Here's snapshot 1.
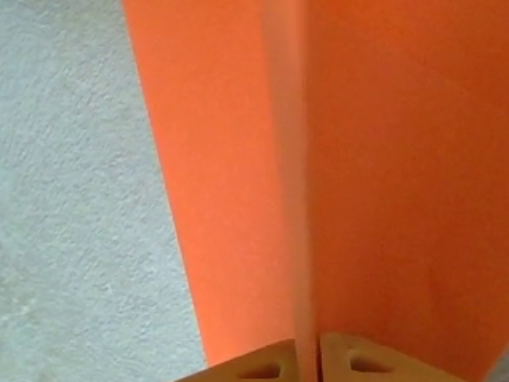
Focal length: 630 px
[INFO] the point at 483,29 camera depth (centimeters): 8
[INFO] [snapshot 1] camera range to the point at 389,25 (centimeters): 8
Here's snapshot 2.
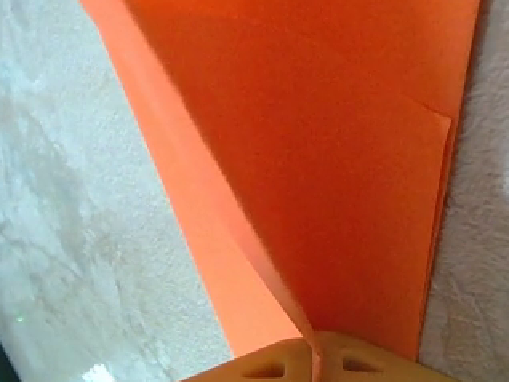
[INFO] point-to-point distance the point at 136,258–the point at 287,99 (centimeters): 9
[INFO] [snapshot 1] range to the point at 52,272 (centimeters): 13
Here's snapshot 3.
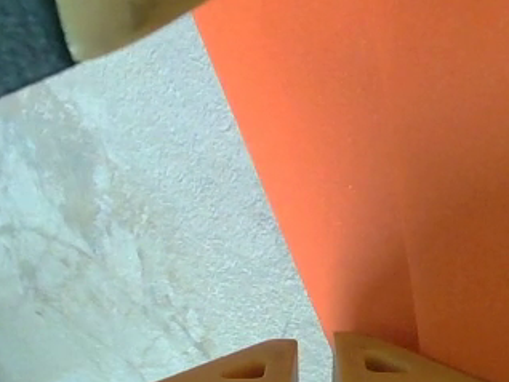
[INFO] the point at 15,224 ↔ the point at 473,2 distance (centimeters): 20
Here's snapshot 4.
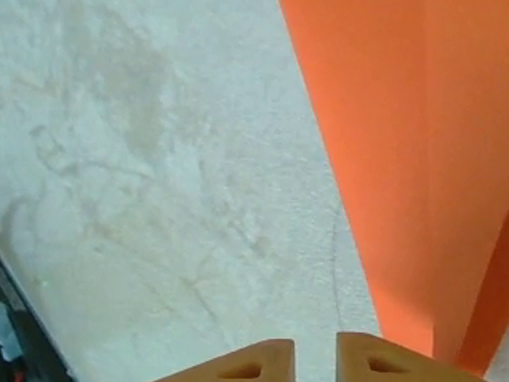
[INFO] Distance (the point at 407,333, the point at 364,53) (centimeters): 5
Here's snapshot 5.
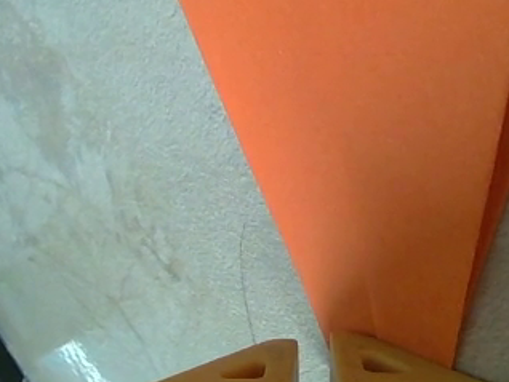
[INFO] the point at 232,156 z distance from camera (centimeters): 10
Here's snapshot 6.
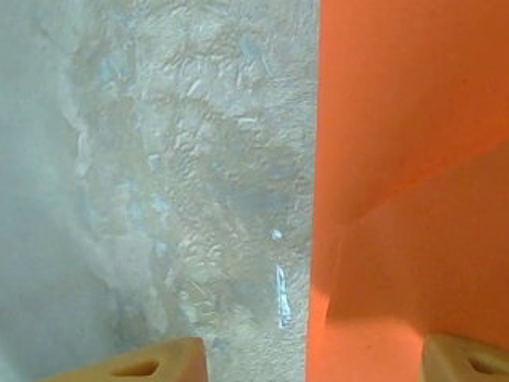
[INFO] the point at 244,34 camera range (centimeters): 11
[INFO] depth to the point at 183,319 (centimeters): 14
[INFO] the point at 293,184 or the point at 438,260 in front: point at 438,260
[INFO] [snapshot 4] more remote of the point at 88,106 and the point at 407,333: point at 88,106
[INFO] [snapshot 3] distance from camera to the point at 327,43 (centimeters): 8
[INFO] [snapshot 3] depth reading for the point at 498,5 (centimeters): 6
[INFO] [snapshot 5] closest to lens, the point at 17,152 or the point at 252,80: point at 252,80
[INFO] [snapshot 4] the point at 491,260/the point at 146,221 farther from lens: point at 146,221
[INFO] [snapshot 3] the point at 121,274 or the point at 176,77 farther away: point at 121,274
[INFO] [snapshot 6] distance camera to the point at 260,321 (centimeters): 12
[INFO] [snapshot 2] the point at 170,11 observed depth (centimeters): 6
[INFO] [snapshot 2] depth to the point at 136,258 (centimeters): 15
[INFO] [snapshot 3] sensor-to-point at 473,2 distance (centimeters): 6
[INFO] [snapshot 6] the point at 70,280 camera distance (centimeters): 18
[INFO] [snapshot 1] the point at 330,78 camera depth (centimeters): 9
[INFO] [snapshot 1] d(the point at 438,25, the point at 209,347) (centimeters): 7
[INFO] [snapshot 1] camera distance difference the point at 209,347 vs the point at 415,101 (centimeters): 3
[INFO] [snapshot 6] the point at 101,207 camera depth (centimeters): 16
